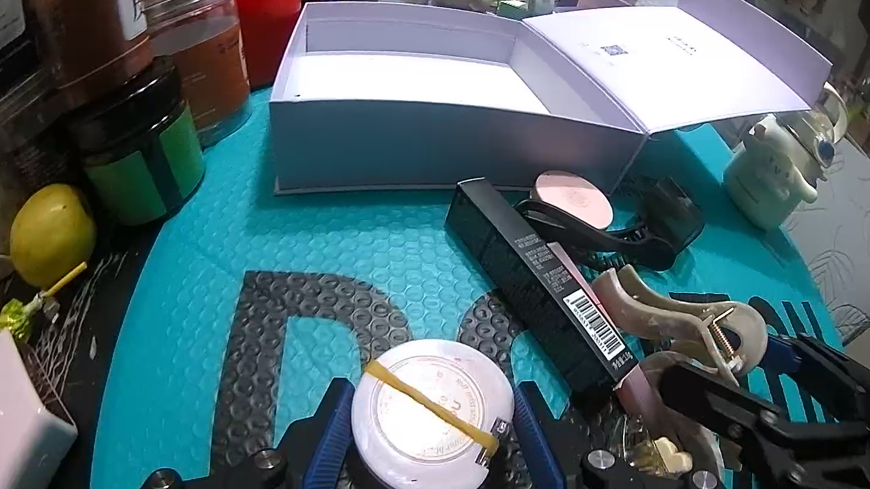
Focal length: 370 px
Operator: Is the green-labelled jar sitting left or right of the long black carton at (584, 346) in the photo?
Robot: left
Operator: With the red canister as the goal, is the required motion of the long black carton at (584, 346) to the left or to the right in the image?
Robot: left
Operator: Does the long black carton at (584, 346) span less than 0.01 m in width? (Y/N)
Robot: N
